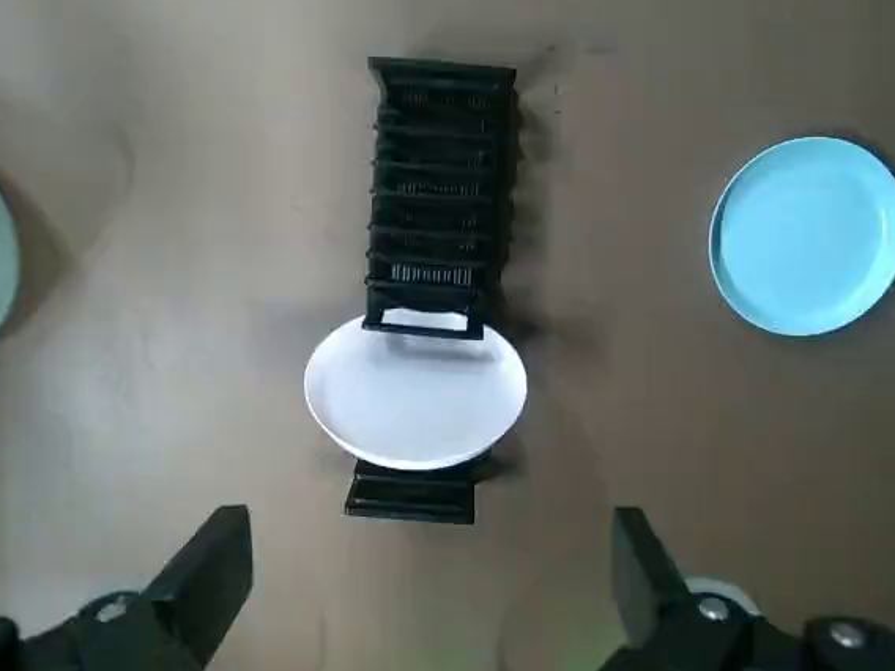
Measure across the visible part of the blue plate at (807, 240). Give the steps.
Actual span: about 18.5 cm
Edges: (809, 137), (809, 334)
Span in pixels = 334 - 137 = 197 px
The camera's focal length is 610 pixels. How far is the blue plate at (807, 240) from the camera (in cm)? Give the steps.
Depth = focal length * actual span / span in pixels = 610 * 18.5 / 197 = 57.3 cm
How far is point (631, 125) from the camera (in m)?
0.56
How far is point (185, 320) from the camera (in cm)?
59.8
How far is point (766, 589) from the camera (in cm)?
64.5
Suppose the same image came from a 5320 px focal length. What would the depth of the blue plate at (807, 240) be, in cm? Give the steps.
Depth = focal length * actual span / span in pixels = 5320 * 18.5 / 197 = 499.6 cm
